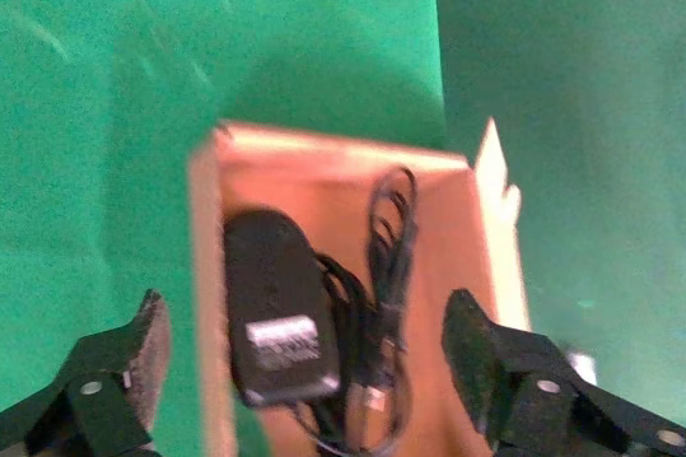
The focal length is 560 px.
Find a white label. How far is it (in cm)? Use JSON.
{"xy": [284, 332], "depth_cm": 31.0}
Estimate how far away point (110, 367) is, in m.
0.116
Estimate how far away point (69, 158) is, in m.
0.305
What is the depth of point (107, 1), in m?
0.334
